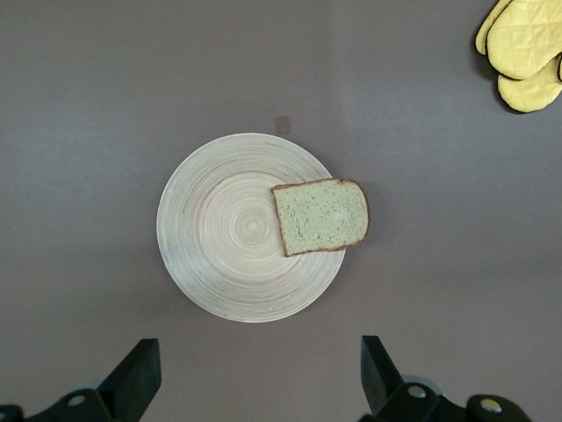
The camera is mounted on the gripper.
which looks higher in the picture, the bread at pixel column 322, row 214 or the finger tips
the bread at pixel column 322, row 214
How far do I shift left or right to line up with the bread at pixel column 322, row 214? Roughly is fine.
7 centimetres right
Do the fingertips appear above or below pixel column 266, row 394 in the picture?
above
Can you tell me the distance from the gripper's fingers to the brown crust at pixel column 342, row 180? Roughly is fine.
about 37 centimetres
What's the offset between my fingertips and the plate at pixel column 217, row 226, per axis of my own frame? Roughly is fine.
10 centimetres left, then 1 centimetre up, then 40 centimetres forward
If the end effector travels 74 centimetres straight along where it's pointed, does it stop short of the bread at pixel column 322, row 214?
no
